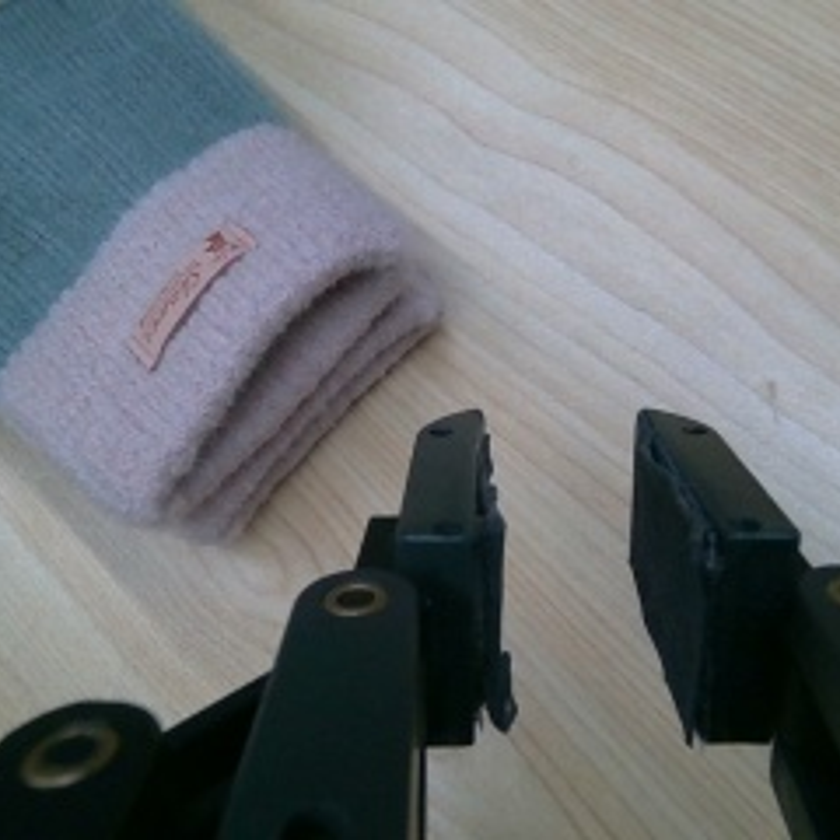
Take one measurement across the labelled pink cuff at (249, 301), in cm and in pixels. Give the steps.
Actual size ≈ 7.8 cm
Opposite edges: (78, 479), (360, 187)
Size in pixels = √((360 - 78)² + (479 - 187)²) = 406 px
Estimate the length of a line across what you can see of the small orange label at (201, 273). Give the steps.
Actual size ≈ 3.1 cm
Opposite edges: (136, 354), (238, 230)
Size in pixels = √((238 - 136)² + (354 - 230)²) = 161 px
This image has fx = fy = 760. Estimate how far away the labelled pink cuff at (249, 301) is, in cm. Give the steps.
Depth = focal length × actual size / size in pixels = 760 × 7.8 / 406 = 14.6 cm
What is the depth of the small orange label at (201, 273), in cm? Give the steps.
Depth = focal length × actual size / size in pixels = 760 × 3.1 / 161 = 14.6 cm
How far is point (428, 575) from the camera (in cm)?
7.4
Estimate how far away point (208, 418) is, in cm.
13.8
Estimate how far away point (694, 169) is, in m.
0.19
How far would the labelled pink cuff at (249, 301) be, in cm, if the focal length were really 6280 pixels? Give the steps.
Depth = focal length × actual size / size in pixels = 6280 × 7.8 / 406 = 120.7 cm
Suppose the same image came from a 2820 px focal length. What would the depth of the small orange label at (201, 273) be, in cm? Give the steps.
Depth = focal length × actual size / size in pixels = 2820 × 3.1 / 161 = 54.3 cm
